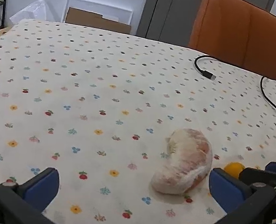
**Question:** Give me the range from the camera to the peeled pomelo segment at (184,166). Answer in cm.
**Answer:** I'd estimate 20 centimetres.

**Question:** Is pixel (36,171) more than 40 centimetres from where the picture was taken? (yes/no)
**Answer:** No

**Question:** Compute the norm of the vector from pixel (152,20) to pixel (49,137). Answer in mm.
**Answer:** Approximately 1557 millimetres.

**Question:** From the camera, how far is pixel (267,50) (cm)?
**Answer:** It's roughly 68 centimetres from the lens.

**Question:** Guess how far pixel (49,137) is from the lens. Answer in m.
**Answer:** Depth: 0.21 metres.

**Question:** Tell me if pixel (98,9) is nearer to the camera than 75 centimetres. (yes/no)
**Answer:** No

